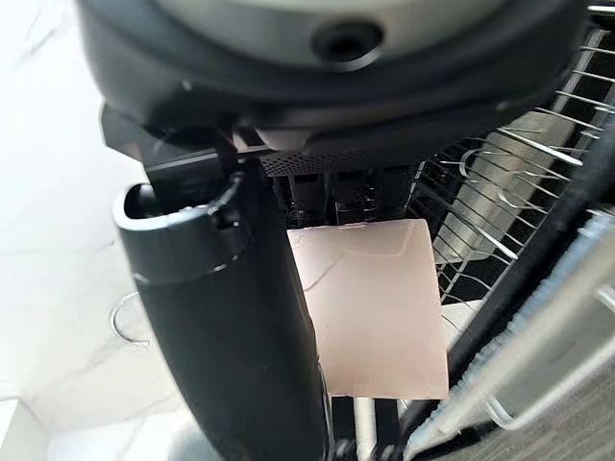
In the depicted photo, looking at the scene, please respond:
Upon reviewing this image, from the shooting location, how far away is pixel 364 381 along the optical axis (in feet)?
0.354

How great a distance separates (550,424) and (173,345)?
96.1 centimetres

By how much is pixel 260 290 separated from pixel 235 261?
1.0 cm

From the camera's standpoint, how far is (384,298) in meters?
0.109

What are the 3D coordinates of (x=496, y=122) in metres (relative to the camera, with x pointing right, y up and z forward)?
(0.038, 0.024, 0.059)

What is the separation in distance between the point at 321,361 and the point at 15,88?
886 millimetres

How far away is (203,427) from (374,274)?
2.86 inches

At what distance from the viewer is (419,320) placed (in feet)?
0.358

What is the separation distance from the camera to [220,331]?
67 mm

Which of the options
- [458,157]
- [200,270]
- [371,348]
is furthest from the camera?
[458,157]

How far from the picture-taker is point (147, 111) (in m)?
0.052

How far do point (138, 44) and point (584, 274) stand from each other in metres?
0.223

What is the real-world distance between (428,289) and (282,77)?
93mm

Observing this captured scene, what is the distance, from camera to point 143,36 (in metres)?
0.042

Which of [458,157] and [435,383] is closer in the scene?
[435,383]

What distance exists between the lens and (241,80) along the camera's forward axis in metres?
0.047

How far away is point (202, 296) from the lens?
0.063m

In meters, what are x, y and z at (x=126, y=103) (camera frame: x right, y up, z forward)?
(-0.031, 0.024, 0.051)

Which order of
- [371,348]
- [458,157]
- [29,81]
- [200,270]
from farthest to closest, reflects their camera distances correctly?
[29,81] → [458,157] → [371,348] → [200,270]

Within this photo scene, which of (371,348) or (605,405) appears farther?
(605,405)

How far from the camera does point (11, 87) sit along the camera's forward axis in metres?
0.610

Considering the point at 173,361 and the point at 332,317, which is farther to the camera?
the point at 332,317

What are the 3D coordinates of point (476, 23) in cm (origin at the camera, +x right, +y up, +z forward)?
(2.5, 3.2, 4.3)
